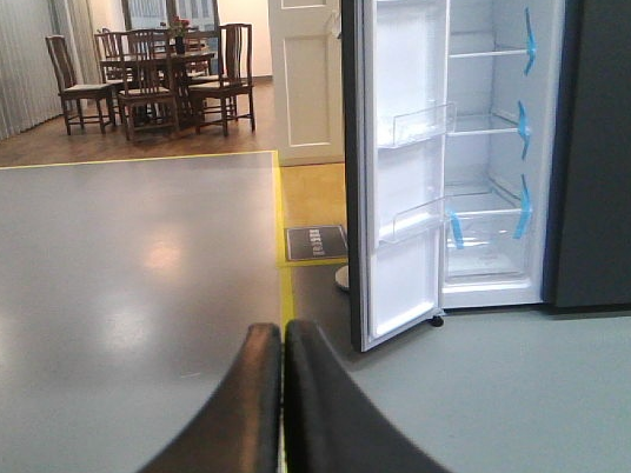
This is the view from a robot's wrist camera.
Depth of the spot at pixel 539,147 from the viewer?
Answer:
Approx. 1.90 m.
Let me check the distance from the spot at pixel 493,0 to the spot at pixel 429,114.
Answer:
Approx. 0.78 m.
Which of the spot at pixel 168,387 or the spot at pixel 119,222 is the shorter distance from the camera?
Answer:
The spot at pixel 168,387.
